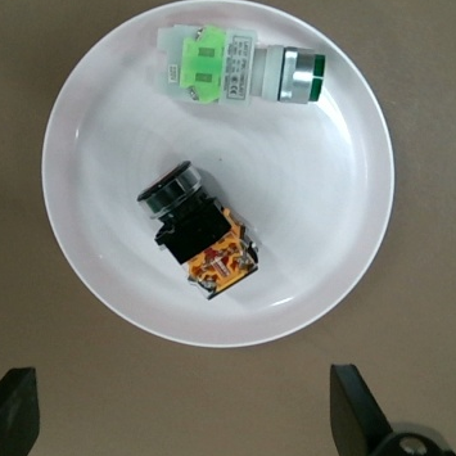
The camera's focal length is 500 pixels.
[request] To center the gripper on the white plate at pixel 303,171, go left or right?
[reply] Right.
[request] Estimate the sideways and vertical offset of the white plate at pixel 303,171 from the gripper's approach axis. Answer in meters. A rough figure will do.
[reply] Right: 0.06 m; up: 0.06 m.
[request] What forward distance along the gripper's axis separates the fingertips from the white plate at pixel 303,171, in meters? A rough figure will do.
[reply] 0.11 m.
